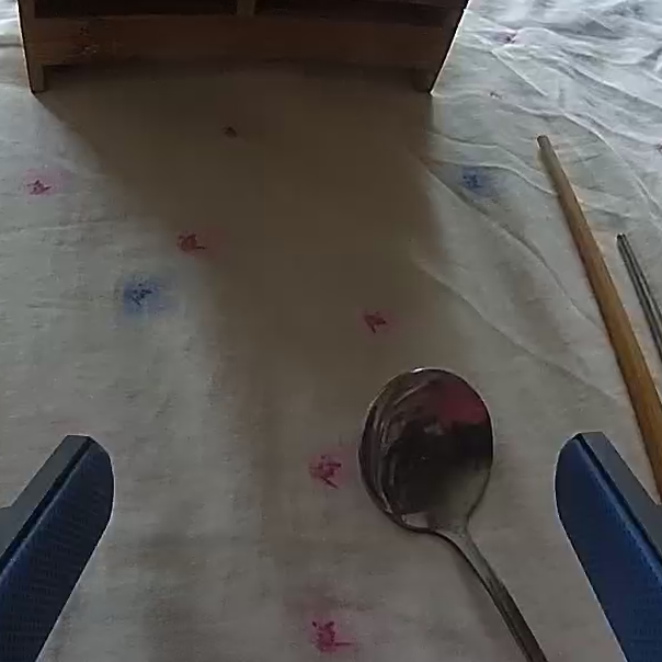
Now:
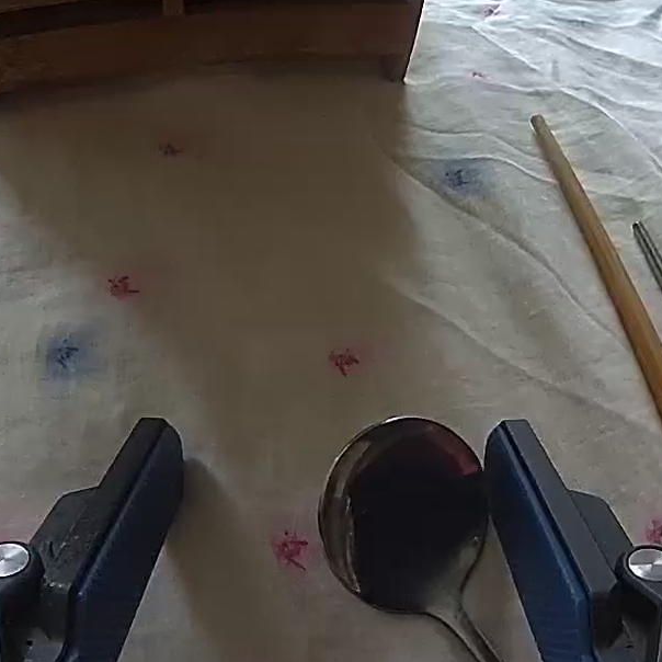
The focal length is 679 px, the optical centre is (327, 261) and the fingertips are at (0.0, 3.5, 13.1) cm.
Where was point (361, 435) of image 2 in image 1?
[393, 381]
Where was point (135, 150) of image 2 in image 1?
[199, 128]
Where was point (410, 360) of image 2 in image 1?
[429, 325]
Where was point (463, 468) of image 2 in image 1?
[474, 416]
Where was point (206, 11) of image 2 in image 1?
[272, 15]
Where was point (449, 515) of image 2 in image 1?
[458, 452]
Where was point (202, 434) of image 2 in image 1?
[253, 371]
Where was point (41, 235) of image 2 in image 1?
[117, 192]
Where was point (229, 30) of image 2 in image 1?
[288, 33]
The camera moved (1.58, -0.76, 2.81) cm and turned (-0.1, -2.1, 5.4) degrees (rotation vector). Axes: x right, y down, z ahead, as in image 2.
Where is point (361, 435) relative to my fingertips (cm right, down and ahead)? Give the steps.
In image 1: (393, 381)
Lens distortion: small
Corrected for the turn = (393, 381) rotated by (0.1, 2.1, -5.4) degrees = (429, 372)
Parallax in x = 429 - 361 = 68 px
Pixels from centre = 429 - 327 = 102 px
Depth = (focal length * move right - pixels from centre * move ahead) / parallax = (679 * 1.58 - 102 * 2.81) / 68 = (1072.82 - 286.62) / 68 = 786.2 / 68 = 11.6 cm
Right of the camera = (x - centre x) * depth / focal length = (361 - 327) * 11.6 / 679 = 0.6 cm
Down from the camera = (y - centre y) * depth / focal length = (435 - 261) * 11.6 / 679 = 3.0 cm
Offset = (right, down, depth) - fingertips = (0.6, 3.0, 11.6) - (0.0, 3.5, 13.1) = (0.6, -0.5, -1.5) cm
Between the fingers? yes
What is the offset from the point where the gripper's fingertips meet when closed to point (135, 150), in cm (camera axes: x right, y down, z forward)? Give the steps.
In image 1: (199, 128)
Lens distortion: small
Corrected for the turn = (199, 128) rotated by (0.1, 2.1, -5.4) degrees = (213, 139)
Parallax in x = 213 - 135 = 78 px
Pixels from centre = 213 - 327 = -114 px
Depth = (focal length * move right - pixels from centre * move ahead) / parallax = (679 * 1.58 - (-114) * 2.81) / 78 = (1072.82 - (-320.34)) / 78 = 1393.16 / 78 = 17.9 cm
Right of the camera ≈ -5.2 cm
Down from the camera ≈ -3.0 cm
Offset = (right, down, depth) - fingertips = (-5.2, -3.0, 17.9) - (0.0, 3.5, 13.1) = (-5.2, -6.5, 4.8) cm
Between the fingers? no
